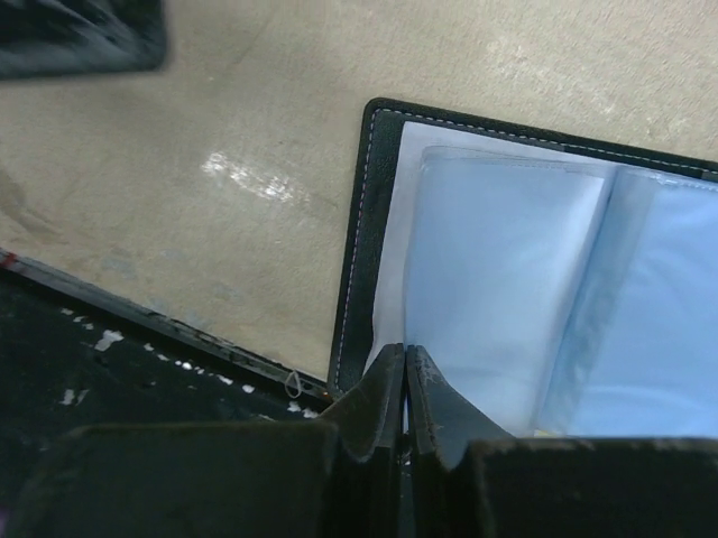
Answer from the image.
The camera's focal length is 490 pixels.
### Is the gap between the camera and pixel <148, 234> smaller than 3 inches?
No

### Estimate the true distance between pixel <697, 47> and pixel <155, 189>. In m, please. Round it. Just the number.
0.17

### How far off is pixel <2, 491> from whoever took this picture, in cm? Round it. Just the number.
21

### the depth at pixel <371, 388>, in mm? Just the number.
103

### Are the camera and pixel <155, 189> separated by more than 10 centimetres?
Yes

